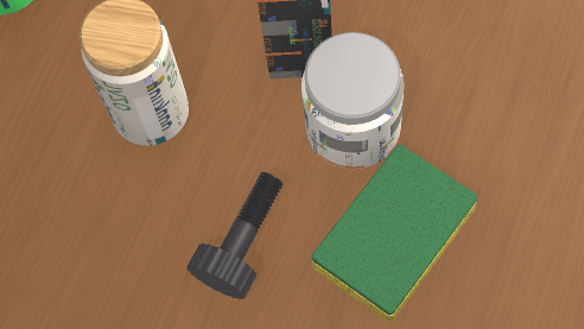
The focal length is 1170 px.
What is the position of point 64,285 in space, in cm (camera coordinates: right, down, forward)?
(-17.1, 9.1, 88.5)

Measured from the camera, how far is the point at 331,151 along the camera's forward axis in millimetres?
879

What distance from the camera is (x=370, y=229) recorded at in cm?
86.0

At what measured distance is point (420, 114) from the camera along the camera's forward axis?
922 millimetres

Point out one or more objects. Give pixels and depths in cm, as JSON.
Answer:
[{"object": "bolt", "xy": [236, 244], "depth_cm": 85.5}]

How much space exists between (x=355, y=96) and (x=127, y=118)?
0.572 ft

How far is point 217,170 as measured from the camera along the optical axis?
0.914m

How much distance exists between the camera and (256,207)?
0.867 m

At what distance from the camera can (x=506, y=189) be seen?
895mm

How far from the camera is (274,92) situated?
93.7cm

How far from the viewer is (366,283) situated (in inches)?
33.27

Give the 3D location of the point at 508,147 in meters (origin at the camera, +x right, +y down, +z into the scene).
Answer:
(0.169, -0.013, 0.908)
